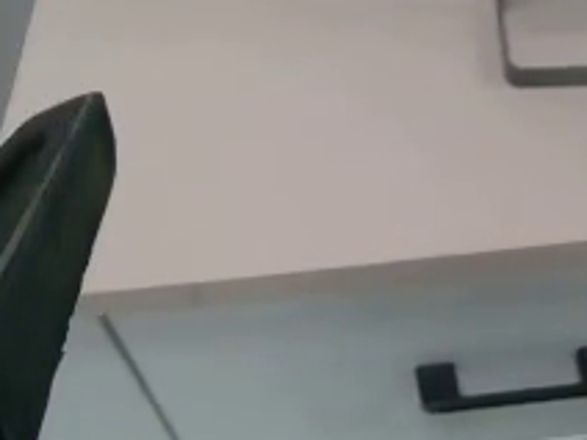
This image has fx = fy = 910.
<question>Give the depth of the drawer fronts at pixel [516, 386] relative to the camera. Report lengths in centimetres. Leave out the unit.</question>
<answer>45.3</answer>
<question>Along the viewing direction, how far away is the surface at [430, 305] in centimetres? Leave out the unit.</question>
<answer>37.7</answer>
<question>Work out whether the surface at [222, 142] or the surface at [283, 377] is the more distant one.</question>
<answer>surface at [283, 377]</answer>
